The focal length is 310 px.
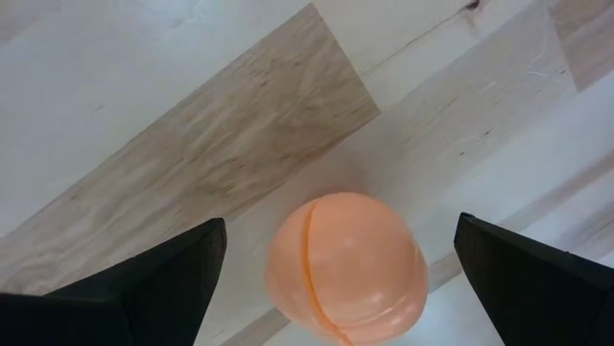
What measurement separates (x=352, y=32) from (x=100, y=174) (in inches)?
4.11

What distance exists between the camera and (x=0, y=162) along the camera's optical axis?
0.107m

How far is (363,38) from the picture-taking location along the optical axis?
0.362 feet

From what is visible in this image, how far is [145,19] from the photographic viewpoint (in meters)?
0.100

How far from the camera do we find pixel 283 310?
0.098 meters

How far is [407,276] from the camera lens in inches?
3.78

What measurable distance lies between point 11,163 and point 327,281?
0.381 feet

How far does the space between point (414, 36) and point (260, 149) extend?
0.230 ft

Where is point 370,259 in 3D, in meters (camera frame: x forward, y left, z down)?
(0.092, -0.018, 0.024)

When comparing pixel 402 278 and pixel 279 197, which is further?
pixel 279 197

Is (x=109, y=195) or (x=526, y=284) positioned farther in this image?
(x=109, y=195)

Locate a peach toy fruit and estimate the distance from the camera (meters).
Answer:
[346,264], 0.089 meters

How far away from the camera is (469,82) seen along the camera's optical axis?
120mm

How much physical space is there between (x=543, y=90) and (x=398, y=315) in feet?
0.352

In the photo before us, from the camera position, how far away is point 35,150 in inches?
4.21

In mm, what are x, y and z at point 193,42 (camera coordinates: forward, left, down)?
(104, 39, -45)

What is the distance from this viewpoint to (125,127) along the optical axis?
0.109m

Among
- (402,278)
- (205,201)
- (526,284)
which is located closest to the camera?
(526,284)
